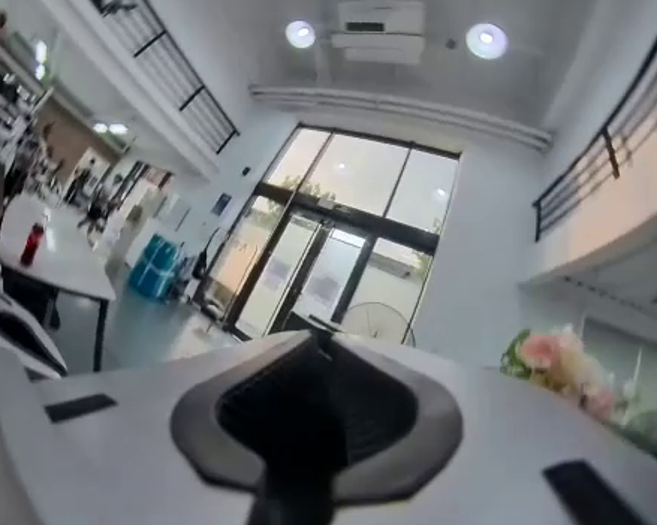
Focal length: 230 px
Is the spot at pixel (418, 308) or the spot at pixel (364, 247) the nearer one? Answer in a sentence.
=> The spot at pixel (418, 308) is closest.
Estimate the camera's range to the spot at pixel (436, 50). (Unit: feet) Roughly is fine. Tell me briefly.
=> 9 feet.
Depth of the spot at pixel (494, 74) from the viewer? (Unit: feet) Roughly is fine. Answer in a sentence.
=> It's about 8 feet away.
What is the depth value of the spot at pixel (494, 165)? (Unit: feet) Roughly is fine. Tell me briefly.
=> Somewhere near 10 feet.
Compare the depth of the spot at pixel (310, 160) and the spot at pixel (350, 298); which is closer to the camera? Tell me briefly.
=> The spot at pixel (350, 298), it seems.
